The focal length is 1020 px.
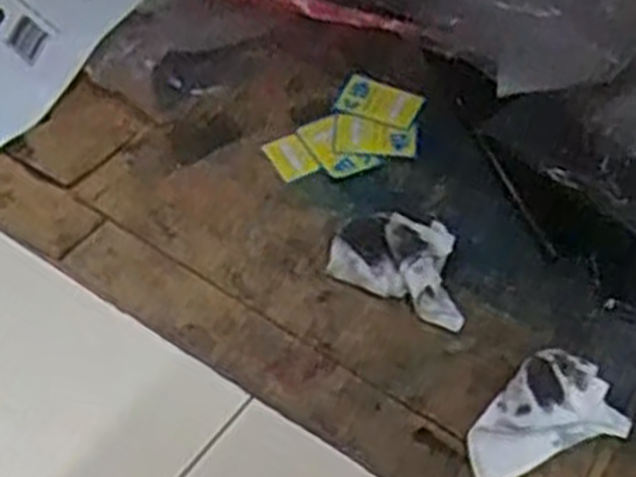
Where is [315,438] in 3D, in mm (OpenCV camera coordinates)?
(-1, 119, 602)

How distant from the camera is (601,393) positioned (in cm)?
59.0

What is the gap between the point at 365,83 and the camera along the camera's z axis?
78.0 centimetres

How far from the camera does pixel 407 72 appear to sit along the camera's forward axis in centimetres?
77.9

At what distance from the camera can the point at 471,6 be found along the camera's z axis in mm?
761

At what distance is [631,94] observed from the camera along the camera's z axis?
2.233 ft

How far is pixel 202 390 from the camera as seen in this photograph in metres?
0.620

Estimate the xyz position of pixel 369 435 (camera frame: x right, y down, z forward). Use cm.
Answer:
(3.1, 11.8, 60.3)

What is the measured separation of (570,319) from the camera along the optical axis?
650mm

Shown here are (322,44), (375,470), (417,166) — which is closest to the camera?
(375,470)

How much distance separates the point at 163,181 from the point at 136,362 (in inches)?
5.68

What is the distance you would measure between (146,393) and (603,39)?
376 millimetres

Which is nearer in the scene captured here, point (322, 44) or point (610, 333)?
point (610, 333)

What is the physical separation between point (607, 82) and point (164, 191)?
31.4 cm

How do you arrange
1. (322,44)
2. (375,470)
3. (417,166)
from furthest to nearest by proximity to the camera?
(322,44) > (417,166) > (375,470)

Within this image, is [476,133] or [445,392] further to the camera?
[476,133]

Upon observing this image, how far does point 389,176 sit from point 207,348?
0.603 ft

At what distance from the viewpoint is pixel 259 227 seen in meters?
0.692

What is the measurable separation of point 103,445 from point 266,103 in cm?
29.8

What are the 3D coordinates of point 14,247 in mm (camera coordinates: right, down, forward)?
(-200, 6, 691)

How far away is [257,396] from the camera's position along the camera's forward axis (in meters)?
0.617

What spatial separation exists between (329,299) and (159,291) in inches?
4.32

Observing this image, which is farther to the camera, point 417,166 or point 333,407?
point 417,166
